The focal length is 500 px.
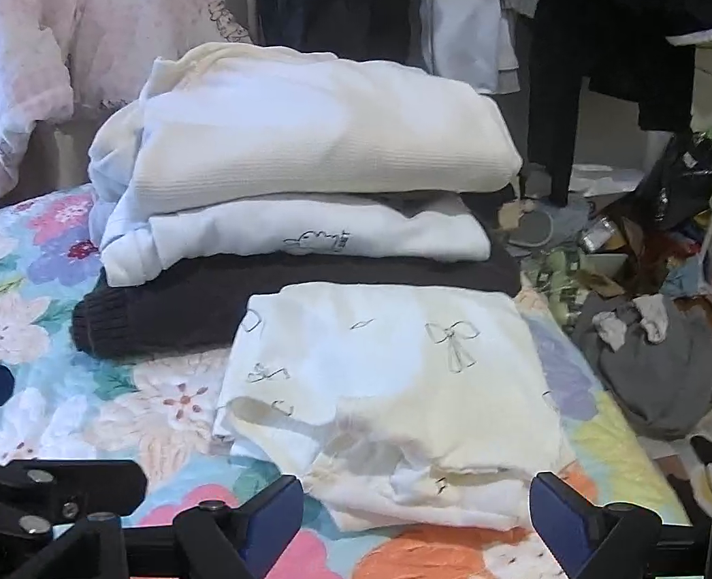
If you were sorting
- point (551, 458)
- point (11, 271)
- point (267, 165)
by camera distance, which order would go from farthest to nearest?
point (11, 271)
point (267, 165)
point (551, 458)

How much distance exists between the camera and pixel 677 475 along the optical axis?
922mm

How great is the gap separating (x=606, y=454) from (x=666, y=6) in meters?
1.00

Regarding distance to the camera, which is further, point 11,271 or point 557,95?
point 557,95

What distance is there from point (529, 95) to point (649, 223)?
67.8 cm

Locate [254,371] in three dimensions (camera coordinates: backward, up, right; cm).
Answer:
(-29.7, -4.8, -6.1)

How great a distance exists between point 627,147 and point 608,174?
0.14m

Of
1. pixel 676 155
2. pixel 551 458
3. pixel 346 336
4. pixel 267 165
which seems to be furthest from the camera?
pixel 676 155

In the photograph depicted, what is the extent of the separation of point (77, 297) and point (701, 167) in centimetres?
192.7

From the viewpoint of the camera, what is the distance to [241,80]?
43.6 centimetres

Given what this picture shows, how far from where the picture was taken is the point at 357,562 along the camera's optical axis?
0.23 meters

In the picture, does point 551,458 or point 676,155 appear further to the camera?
point 676,155

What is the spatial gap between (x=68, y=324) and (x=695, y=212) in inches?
76.98

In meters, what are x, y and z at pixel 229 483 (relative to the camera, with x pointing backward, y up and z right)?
(-0.264, -0.106, -0.073)

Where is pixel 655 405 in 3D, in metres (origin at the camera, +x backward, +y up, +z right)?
(-0.991, -0.249, 0.685)

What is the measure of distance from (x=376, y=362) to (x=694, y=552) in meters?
0.20

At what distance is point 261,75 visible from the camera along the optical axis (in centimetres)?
43.4

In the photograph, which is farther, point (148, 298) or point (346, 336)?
point (148, 298)

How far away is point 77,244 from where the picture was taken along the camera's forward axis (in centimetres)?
58.5

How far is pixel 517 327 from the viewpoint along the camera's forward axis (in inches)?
11.38

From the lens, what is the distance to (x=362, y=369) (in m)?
0.27

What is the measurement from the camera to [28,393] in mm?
363

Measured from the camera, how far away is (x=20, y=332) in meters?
0.44
